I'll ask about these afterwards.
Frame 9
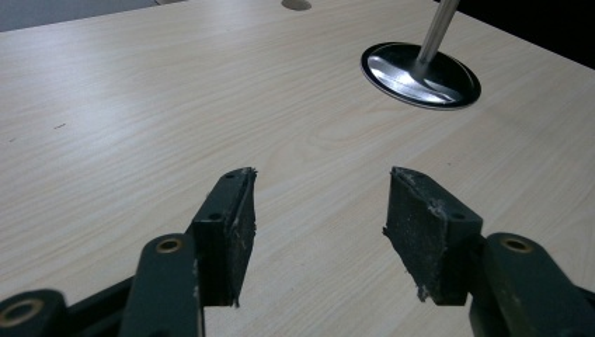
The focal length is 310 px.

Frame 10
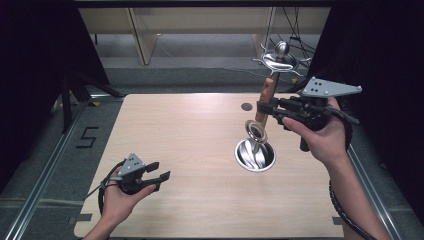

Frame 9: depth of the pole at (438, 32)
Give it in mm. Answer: about 340mm
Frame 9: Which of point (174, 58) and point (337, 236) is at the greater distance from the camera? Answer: point (174, 58)
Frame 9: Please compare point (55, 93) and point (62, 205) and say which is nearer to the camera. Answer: point (62, 205)
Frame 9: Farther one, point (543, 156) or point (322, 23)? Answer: point (322, 23)
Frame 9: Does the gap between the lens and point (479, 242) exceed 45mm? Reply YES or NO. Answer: YES
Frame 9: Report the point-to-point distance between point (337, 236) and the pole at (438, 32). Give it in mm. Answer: about 267mm
